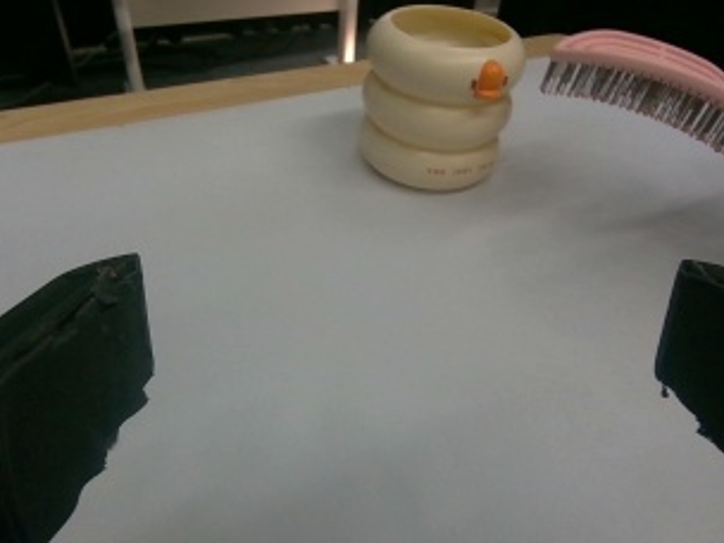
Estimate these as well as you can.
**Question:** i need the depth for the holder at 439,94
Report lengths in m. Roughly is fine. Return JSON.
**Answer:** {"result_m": 0.31}

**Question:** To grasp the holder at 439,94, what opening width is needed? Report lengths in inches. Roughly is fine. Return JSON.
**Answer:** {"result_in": 4}

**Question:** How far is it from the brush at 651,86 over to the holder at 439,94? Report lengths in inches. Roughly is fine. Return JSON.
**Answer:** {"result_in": 5}

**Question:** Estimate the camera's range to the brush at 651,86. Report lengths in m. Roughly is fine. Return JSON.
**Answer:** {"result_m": 0.28}

